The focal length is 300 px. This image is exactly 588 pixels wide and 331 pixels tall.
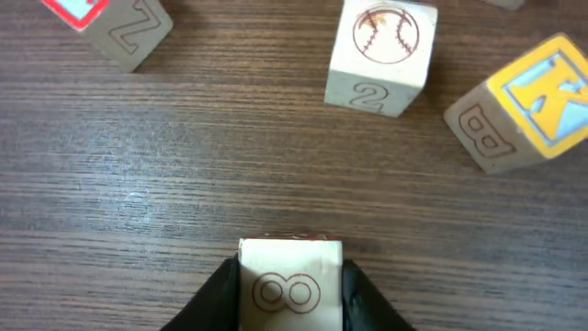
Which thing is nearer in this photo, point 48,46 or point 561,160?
point 561,160

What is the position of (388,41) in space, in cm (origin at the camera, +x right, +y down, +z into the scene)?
(3.1, -3.9, 9.4)

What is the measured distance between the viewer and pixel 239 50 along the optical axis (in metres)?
0.13

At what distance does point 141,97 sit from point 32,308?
0.308ft

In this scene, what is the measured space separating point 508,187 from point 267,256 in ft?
0.32

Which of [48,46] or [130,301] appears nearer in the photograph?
[130,301]

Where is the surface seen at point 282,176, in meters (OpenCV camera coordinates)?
(-0.003, 0.005, 0.119)

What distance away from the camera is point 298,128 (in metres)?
0.12

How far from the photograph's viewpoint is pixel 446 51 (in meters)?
0.12

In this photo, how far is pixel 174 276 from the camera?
11.5 cm

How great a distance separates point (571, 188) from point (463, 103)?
0.06 meters

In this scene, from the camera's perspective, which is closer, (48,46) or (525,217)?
(525,217)

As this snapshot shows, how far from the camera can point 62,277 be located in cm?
11.7

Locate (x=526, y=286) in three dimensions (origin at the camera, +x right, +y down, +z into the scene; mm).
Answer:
(86, 44, 108)

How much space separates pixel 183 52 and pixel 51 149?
7.0 cm

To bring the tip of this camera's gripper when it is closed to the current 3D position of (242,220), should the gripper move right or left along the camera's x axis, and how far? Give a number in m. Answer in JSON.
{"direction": "left", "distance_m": 0.019}

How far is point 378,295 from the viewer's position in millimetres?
69

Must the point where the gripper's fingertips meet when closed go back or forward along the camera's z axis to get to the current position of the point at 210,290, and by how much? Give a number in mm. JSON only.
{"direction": "back", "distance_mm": 24}

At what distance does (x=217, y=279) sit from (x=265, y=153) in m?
0.06

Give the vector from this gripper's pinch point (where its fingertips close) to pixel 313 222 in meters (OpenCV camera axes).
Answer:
(0.009, -0.013, 0.021)

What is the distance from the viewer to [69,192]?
0.12 meters

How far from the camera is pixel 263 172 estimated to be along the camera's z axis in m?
0.12

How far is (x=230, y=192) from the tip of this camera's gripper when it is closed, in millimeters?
42

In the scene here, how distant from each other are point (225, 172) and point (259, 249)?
44 millimetres

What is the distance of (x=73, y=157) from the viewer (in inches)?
4.94
